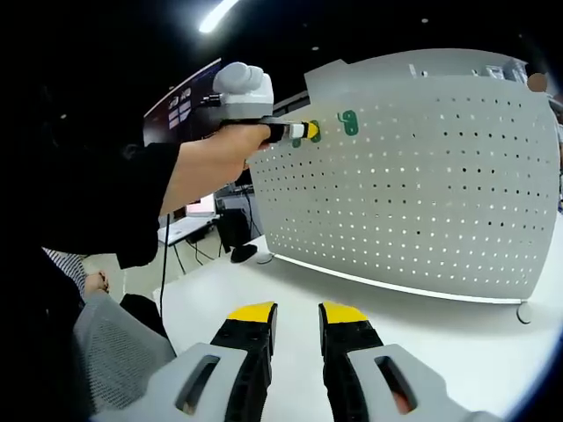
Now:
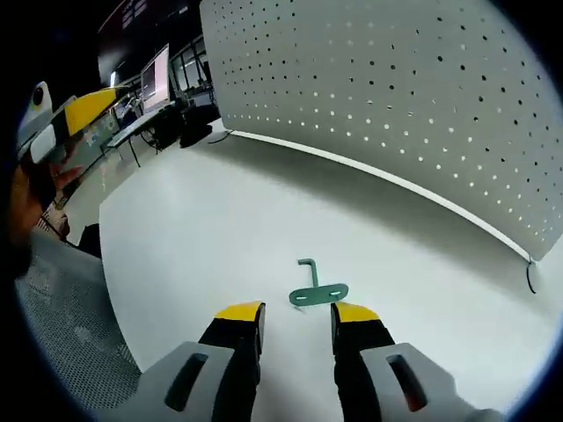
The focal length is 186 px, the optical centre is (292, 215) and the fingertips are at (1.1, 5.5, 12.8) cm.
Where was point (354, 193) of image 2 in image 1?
[373, 304]
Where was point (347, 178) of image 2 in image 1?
[370, 294]
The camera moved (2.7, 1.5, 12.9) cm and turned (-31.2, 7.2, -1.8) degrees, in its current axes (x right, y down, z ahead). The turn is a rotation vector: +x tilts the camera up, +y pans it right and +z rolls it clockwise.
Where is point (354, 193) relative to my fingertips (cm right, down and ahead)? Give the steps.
Same point in image 1: (373, 304)
Lens distortion: too large to triangulate
Depth ≈ 21.9 cm
Right of the camera ≈ 7.5 cm
Down from the camera ≈ -2.7 cm
From the fingertips = (right, down, depth) - fingertips = (7.5, -2.7, 21.9) - (1.1, 5.5, 12.8) = (6.4, -8.2, 9.1) cm
Would the fingertips close on that exact spot? no
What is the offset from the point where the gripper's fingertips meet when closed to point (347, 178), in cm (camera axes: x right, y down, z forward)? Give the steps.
Same point in image 1: (370, 294)
Lens distortion: too large to triangulate
Depth ≈ 24.0 cm
Right of the camera ≈ 7.3 cm
Down from the camera ≈ -5.0 cm
From the fingertips = (right, down, depth) - fingertips = (7.3, -5.0, 24.0) - (1.1, 5.5, 12.8) = (6.2, -10.5, 11.2) cm
Would the fingertips close on that exact spot? no
